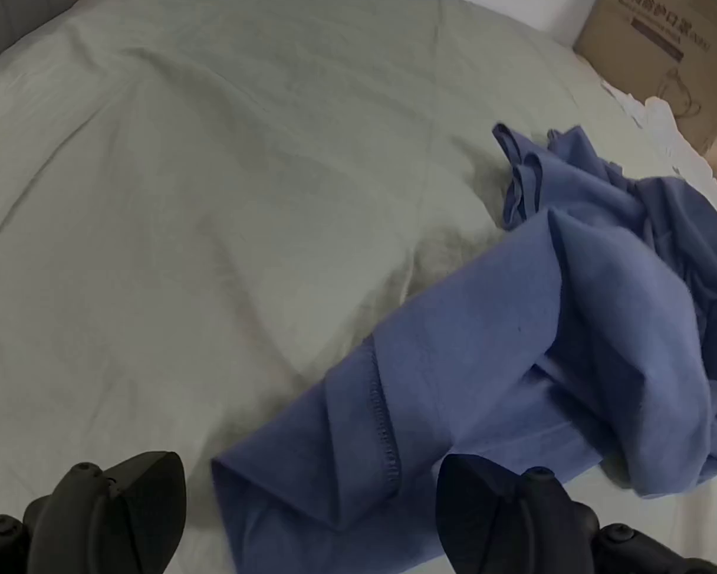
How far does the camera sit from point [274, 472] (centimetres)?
Around 10.0 centimetres
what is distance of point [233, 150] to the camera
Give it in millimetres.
Around 179 millimetres
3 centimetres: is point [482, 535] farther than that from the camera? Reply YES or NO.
YES
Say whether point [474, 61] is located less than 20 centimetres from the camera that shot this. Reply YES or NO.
NO
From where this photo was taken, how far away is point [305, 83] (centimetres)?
Around 23.3 centimetres
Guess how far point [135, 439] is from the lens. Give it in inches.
Around 3.8 inches
